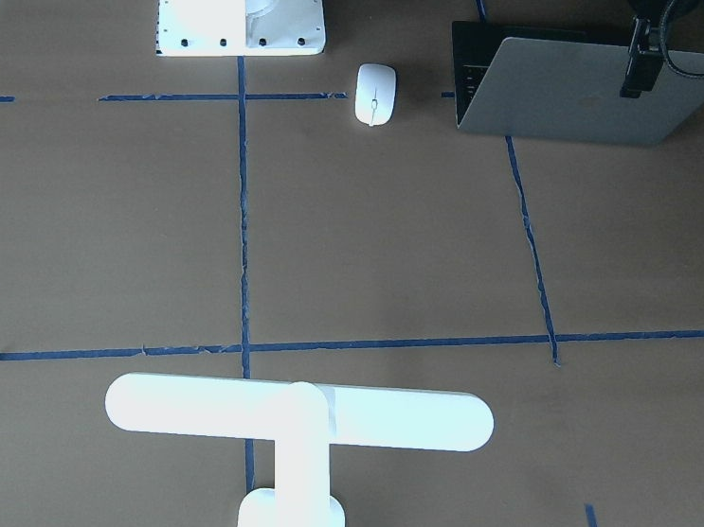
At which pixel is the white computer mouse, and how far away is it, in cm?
(374, 104), 97.2 cm
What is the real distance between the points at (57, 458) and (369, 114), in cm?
63.0
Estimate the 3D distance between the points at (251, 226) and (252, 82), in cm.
25.1
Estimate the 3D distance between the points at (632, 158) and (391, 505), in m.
0.632
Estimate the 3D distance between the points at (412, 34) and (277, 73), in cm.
23.8
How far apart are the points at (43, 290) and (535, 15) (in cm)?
89.4
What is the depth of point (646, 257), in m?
0.914
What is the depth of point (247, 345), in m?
0.839
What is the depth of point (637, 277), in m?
0.897
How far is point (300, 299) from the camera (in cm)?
86.5
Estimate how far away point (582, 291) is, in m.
0.889
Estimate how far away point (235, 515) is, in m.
0.741
